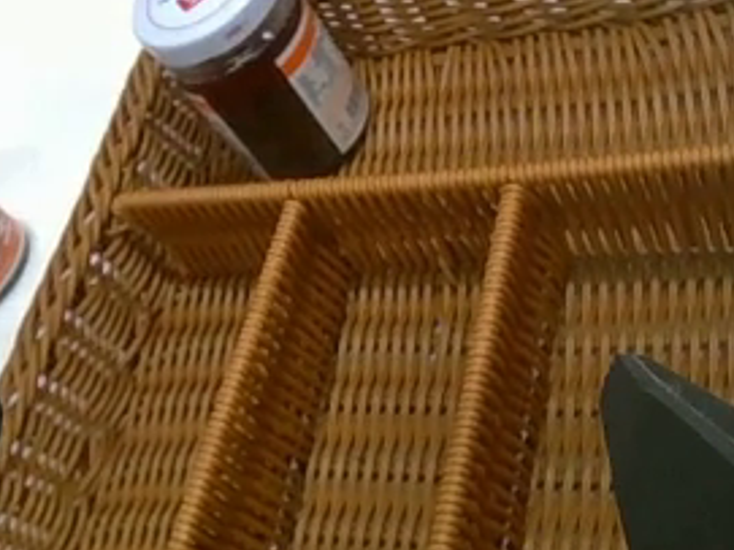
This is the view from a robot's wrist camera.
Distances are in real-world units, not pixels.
Measured point to point, the point at column 567, row 437 and the point at column 616, row 231 are 2.7 in apart.
Relative to the camera, the point at column 247, row 104 sits at a depth of 16.3 in.
The point at column 648, row 112 sits deeper in the scene than the point at column 567, row 437, by 2.2 in.
